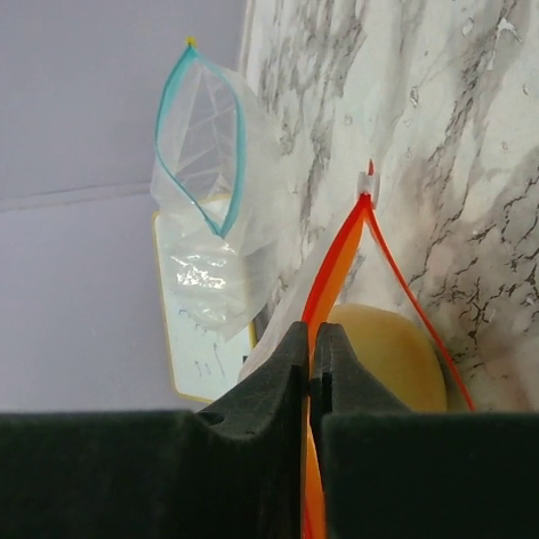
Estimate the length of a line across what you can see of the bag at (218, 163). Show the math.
Actual span ≈ 26.3 cm
Edge pixels: (204, 59), (242, 328)
Span in the image = √((242 − 204)² + (328 − 59)²) = 272 px
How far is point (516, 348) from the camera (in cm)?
15.5
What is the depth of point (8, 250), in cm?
74.6
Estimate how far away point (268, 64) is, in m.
0.438
